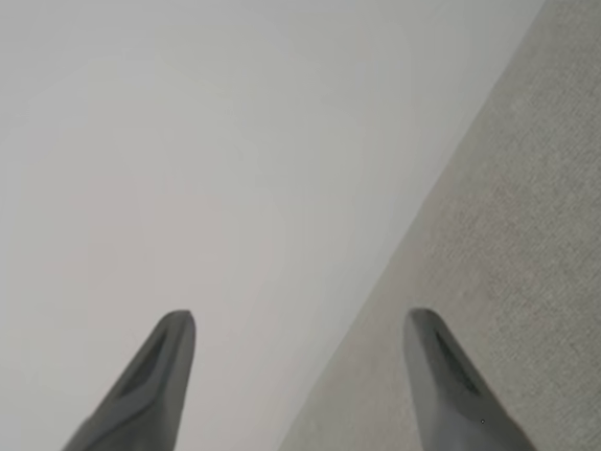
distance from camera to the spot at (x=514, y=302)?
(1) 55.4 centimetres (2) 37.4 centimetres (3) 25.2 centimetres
(3) 25.2 centimetres

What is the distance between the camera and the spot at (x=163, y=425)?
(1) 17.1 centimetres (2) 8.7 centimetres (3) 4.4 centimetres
(2) 8.7 centimetres

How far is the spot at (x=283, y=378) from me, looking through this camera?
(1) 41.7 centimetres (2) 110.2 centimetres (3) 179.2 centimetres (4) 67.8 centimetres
(4) 67.8 centimetres

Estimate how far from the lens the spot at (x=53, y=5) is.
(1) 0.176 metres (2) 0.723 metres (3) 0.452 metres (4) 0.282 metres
(3) 0.452 metres

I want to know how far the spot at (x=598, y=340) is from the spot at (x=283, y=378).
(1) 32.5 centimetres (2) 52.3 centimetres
(2) 52.3 centimetres

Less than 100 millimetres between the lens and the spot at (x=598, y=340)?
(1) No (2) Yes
(1) No

